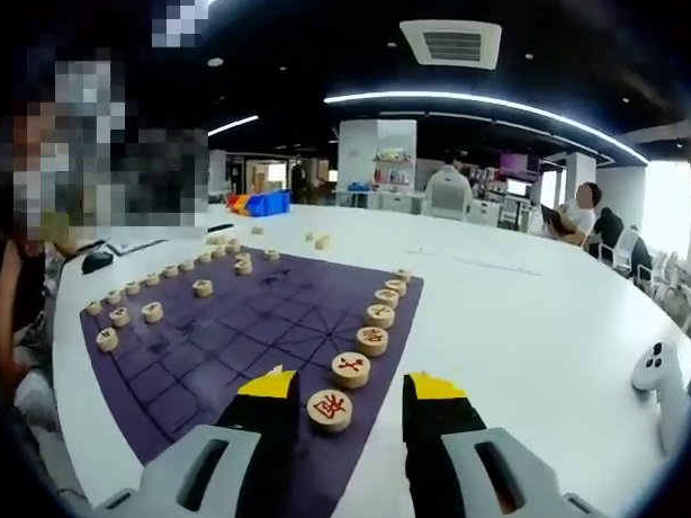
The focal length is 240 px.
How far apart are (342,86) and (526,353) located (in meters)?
4.49

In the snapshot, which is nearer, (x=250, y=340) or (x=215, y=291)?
(x=250, y=340)

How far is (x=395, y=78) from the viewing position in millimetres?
2927

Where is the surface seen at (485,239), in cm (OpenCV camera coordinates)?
(32.6, -4.8, 48.3)

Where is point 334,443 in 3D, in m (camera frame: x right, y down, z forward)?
(-0.006, 0.097, 0.097)

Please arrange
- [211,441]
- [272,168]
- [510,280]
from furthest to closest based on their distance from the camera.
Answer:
[272,168] → [510,280] → [211,441]

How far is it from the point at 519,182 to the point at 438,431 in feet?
11.32

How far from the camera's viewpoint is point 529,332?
0.17 meters

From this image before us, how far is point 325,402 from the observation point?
0.11m

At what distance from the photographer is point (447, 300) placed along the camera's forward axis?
0.24m

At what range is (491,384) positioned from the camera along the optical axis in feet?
0.41

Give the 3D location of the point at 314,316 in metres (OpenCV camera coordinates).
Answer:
(-0.028, 0.053, 0.211)

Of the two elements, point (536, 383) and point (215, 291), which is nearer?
point (536, 383)

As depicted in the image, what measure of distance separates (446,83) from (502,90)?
3.218ft

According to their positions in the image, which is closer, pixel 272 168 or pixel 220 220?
pixel 220 220

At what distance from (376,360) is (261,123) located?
6141 millimetres

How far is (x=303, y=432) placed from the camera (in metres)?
0.10

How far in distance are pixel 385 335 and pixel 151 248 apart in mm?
528

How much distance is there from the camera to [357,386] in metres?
0.14

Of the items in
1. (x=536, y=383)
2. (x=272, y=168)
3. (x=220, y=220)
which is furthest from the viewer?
(x=272, y=168)

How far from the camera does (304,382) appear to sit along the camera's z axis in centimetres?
13.9

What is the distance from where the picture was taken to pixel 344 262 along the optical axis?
13.22 inches

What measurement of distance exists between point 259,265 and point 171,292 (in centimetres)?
13.1
